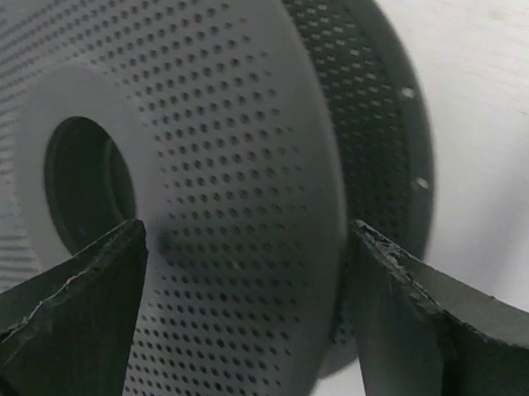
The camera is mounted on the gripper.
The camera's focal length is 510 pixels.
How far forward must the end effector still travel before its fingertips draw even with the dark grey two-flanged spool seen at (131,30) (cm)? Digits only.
4.1
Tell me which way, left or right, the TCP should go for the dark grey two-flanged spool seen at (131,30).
left
